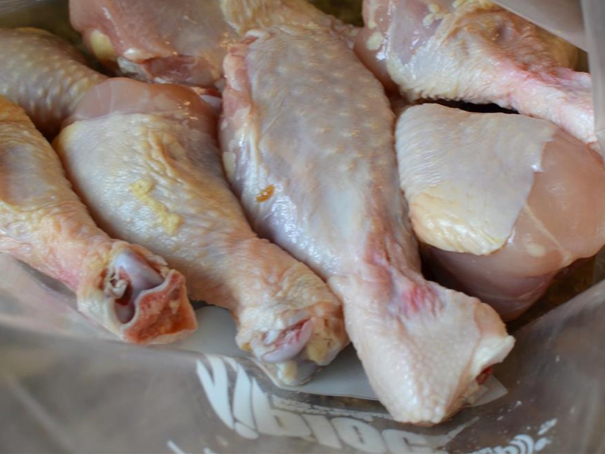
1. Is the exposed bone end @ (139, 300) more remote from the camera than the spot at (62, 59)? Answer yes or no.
no
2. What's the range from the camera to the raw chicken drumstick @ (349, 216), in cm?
34.3 cm
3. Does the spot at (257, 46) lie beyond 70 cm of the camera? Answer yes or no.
no
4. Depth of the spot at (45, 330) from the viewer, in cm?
34.5 cm
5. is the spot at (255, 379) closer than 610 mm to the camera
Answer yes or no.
yes
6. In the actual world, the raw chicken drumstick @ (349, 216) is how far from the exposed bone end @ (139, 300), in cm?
6.8 cm
